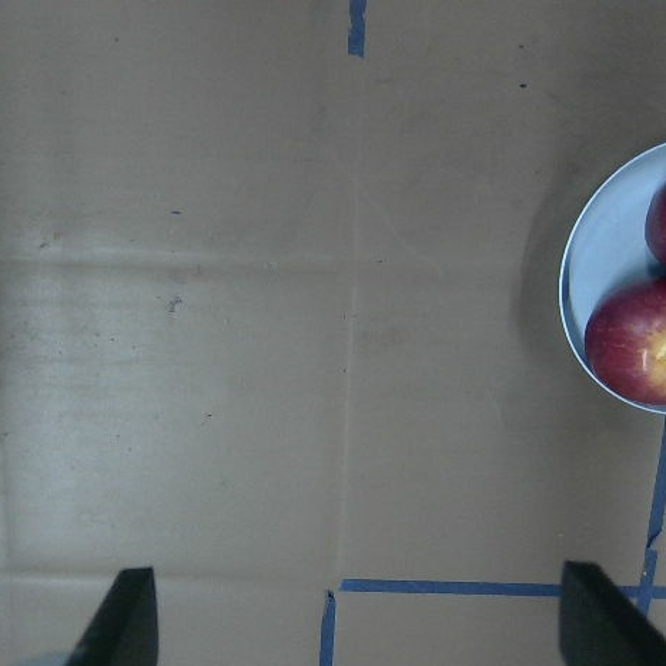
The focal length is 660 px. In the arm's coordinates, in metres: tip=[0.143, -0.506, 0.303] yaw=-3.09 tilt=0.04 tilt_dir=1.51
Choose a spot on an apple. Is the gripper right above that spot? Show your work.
Apple: pixel (659, 335)
Where the gripper would land: (326, 366)
Error right in the image: about 0.195 m
Error up in the image: about 0.027 m
Image right, in the arm's axes = (cos(yaw), sin(yaw)) = (cos(-3.09), sin(-3.09)) = (-0.999, -0.052)
Image up, in the arm's axes = (-sin(yaw), cos(yaw)) = (0.052, -0.999)
Move = error right * image right + error up * image up = 0.195 * (-0.999, -0.052) + 0.027 * (0.052, -0.999) = (-0.193, -0.037) m
Target = tip + move = (0.143, -0.506) + (-0.193, -0.037) = (-0.050, -0.543) m
Distance to move = sqrt((-0.193)^2 + (-0.037)^2) = 0.197 m
Lined up (within 0.02 m)? 0.197 >= 0.02, so no
